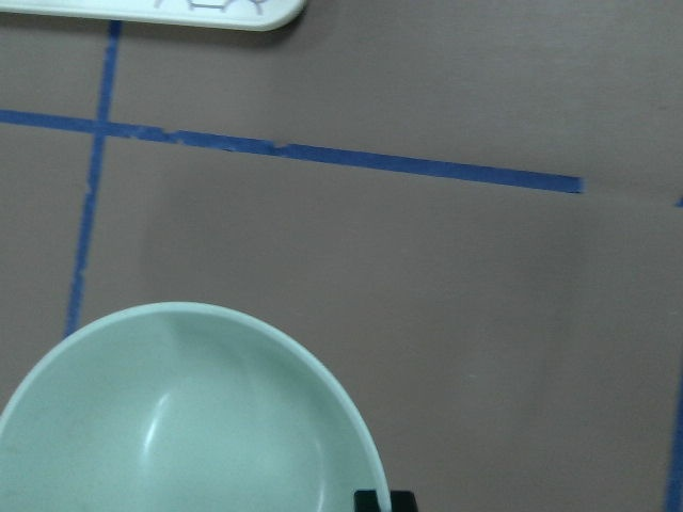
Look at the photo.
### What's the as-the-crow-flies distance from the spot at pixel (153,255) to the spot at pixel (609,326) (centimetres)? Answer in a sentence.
The segment joining the spot at pixel (153,255) and the spot at pixel (609,326) has a length of 29.7 centimetres.

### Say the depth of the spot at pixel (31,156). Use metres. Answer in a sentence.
The estimated depth of the spot at pixel (31,156) from the camera is 0.362 metres.

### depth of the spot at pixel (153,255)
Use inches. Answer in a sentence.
Seen from the camera, the spot at pixel (153,255) lies at a depth of 13.5 inches.

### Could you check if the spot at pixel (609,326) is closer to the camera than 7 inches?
No.

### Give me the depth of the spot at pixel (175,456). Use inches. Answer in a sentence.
From where the picture was taken, the spot at pixel (175,456) is about 7.8 inches away.

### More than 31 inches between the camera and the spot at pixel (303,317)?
No.

